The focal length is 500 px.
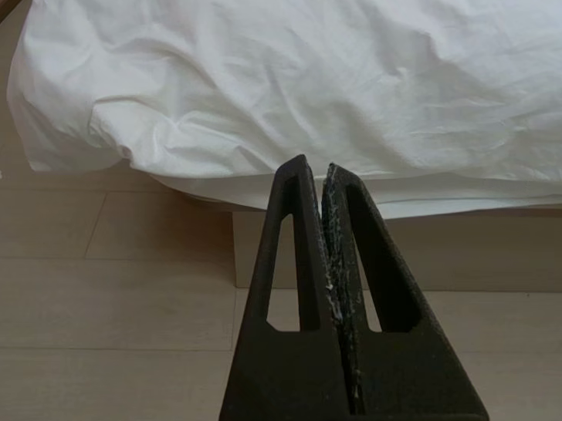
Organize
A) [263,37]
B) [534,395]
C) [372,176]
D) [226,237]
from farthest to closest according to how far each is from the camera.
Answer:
1. [226,237]
2. [534,395]
3. [372,176]
4. [263,37]

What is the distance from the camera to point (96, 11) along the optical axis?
534 millimetres

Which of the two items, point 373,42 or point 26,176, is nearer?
point 373,42

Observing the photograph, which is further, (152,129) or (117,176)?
(117,176)

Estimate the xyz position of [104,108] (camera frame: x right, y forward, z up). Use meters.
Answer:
(-0.172, 0.484, 0.100)

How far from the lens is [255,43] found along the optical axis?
1.638 ft

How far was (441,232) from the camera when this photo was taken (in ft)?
2.673

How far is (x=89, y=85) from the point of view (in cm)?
49.1

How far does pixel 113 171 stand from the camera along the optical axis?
3.743 ft

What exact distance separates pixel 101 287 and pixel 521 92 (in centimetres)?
76.3

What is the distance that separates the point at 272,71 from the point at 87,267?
0.632 meters

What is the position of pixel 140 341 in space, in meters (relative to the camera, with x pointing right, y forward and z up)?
(-0.240, 0.853, -0.223)

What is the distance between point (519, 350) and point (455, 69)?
1.913ft

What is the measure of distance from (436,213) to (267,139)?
258 mm

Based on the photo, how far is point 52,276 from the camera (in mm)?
942

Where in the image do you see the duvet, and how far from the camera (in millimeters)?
(375, 53), 510 millimeters

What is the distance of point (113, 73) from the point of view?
19.98 inches

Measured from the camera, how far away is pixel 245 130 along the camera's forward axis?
0.528 metres
